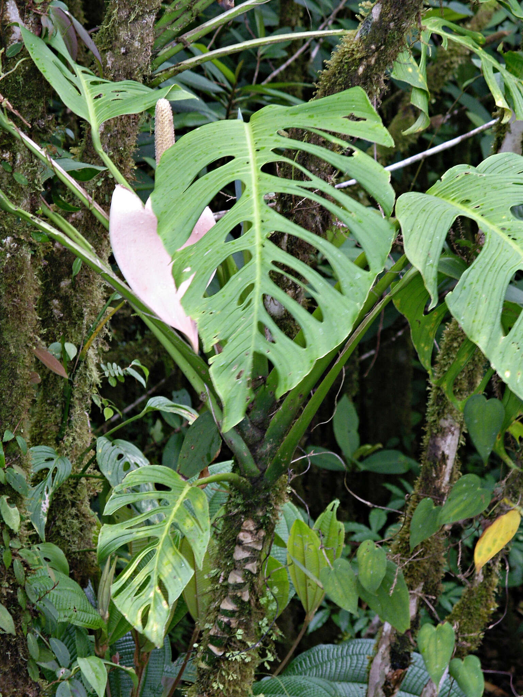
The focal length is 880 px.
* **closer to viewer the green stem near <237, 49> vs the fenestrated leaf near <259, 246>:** fenestrated leaf
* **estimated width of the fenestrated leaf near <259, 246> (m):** 0.3
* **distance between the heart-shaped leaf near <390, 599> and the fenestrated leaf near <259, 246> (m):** 0.6
